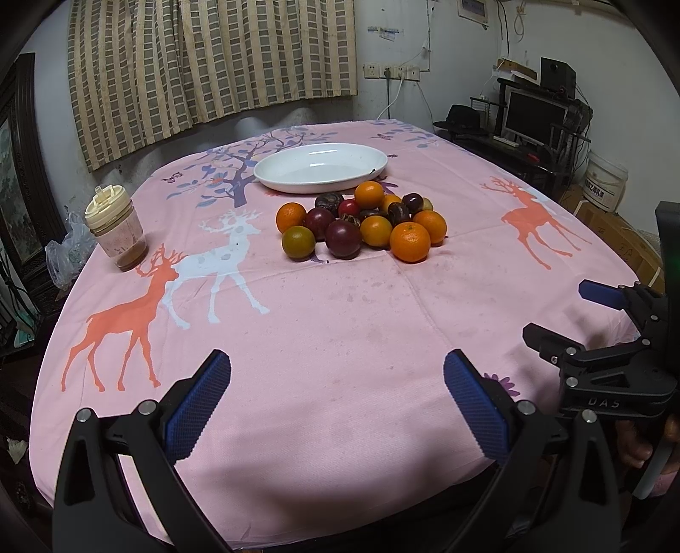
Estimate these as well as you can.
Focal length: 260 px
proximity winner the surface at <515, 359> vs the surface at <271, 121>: the surface at <515, 359>
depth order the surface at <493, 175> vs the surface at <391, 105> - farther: the surface at <391, 105>
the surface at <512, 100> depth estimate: 41.5 inches
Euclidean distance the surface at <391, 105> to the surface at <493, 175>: 42.1 inches
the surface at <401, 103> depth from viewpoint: 47.3 inches
